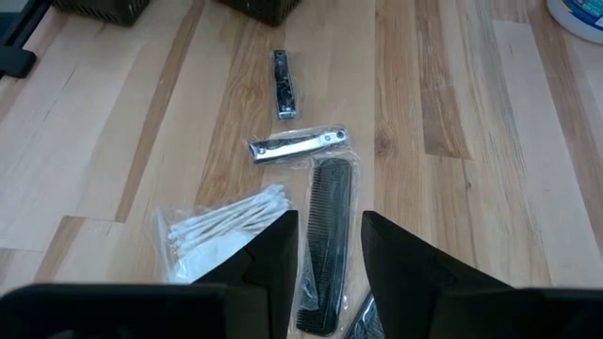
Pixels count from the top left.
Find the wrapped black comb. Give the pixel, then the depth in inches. column 325, row 198, 9.2 in
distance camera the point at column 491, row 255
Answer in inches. About 8.9 in
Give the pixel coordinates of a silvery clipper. column 297, row 146
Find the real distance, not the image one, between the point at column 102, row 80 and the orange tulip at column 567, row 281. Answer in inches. I can't find the orange tulip in this picture.
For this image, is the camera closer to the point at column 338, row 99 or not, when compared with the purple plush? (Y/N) I don't see the purple plush anywhere in the frame.
